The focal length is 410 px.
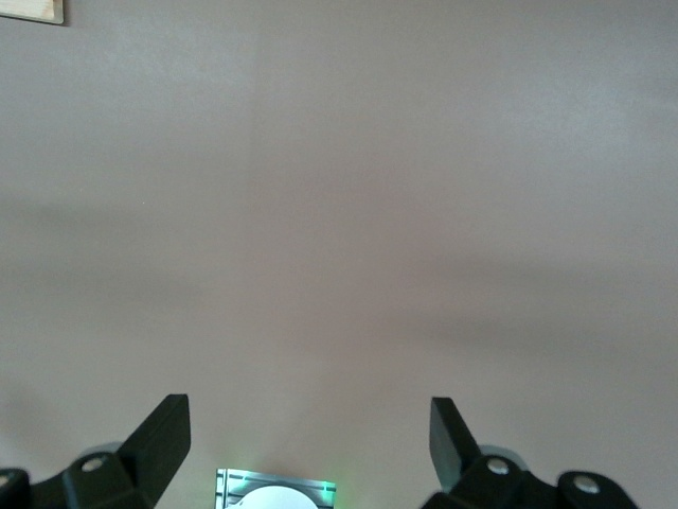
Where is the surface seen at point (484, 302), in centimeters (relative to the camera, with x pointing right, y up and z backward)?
(20.1, -6.6, -57.6)

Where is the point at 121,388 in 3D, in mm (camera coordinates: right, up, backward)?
(-341, -205, -630)

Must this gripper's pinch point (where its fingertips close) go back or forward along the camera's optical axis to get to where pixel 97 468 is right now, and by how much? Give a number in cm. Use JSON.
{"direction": "back", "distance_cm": 6.1}

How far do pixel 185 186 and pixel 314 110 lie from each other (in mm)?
196

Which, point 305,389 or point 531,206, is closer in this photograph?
point 531,206

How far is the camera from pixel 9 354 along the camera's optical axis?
618 millimetres

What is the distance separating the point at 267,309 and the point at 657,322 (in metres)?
0.556

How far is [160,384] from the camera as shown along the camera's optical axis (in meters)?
0.626

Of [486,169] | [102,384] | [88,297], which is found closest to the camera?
[486,169]

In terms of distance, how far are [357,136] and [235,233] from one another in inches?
8.19

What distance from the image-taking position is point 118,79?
0.508 metres

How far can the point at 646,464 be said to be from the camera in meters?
0.643

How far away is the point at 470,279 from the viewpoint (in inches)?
22.35

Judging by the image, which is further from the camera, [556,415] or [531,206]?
[556,415]

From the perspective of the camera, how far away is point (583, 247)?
1.811 feet

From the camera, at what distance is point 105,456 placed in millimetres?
108

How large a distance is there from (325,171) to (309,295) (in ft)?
0.570

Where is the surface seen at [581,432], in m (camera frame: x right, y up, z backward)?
(0.372, -0.273, -0.630)

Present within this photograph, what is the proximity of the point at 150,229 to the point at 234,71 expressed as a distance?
23.8 cm

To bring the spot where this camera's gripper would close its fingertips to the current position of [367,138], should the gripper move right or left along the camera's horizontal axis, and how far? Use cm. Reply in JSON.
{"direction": "right", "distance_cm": 4.3}

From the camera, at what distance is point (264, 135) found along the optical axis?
523 millimetres

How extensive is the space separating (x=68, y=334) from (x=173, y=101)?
38.0 centimetres

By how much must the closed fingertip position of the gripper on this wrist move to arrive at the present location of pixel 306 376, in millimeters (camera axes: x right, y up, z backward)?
(-42, -122, -452)

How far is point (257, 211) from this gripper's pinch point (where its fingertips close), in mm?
416

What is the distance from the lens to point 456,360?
602 millimetres

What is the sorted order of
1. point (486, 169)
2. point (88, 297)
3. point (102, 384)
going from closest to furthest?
point (486, 169) < point (88, 297) < point (102, 384)
